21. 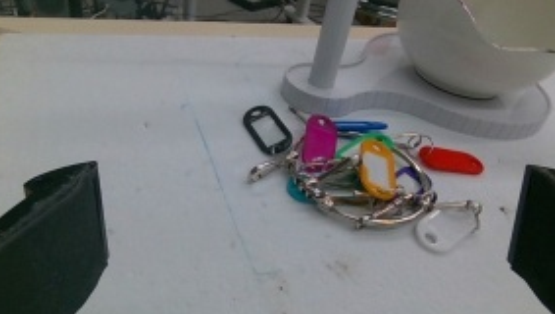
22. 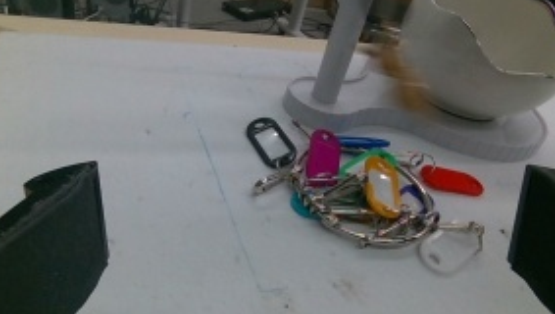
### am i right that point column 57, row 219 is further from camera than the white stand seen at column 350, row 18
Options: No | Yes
No

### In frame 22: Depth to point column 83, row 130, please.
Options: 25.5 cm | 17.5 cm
25.5 cm

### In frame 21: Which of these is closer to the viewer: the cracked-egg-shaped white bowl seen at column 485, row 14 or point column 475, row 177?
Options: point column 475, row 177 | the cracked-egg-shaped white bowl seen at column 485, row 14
point column 475, row 177

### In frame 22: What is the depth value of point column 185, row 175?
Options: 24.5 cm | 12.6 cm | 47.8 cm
24.5 cm

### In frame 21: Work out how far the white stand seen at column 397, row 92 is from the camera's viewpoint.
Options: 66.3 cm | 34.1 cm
34.1 cm

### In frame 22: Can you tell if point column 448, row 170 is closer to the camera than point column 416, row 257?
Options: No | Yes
No

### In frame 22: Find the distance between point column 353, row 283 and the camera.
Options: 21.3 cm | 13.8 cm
21.3 cm

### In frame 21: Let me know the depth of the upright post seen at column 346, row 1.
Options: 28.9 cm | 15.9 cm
28.9 cm

